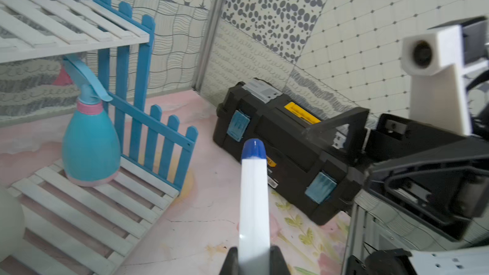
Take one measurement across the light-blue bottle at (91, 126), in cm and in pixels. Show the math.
Real span ≈ 19.0 cm
Edge pixels: (91, 71), (91, 186)
Span in the image = 186 - 71 = 115 px
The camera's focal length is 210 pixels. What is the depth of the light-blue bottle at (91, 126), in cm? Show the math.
Distance from the camera = focal length * real span / span in the image = 210 * 19.0 / 115 = 34.7 cm
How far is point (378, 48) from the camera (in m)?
0.538
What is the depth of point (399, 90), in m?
0.546
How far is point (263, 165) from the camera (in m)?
0.113
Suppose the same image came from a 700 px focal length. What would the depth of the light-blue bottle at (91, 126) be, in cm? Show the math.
Distance from the camera = focal length * real span / span in the image = 700 * 19.0 / 115 = 115.7 cm
